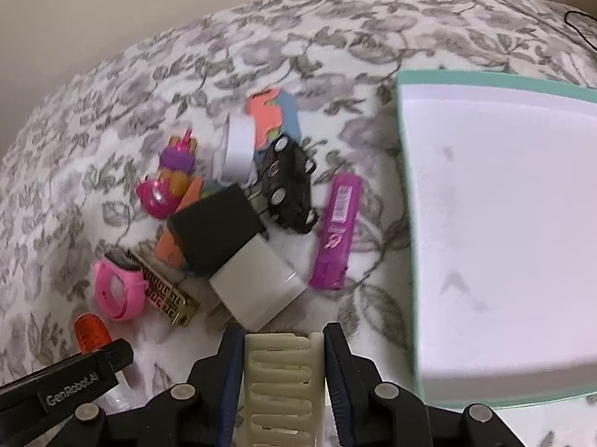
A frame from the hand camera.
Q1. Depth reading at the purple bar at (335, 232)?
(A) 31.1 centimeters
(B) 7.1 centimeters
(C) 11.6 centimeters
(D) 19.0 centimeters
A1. D

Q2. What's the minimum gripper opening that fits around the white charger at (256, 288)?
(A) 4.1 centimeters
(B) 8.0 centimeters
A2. A

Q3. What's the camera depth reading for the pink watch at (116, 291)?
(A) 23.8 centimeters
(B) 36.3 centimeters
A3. A

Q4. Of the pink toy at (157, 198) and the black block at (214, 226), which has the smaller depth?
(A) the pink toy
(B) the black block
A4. B

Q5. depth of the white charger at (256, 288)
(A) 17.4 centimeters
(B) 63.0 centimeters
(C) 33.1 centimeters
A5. A

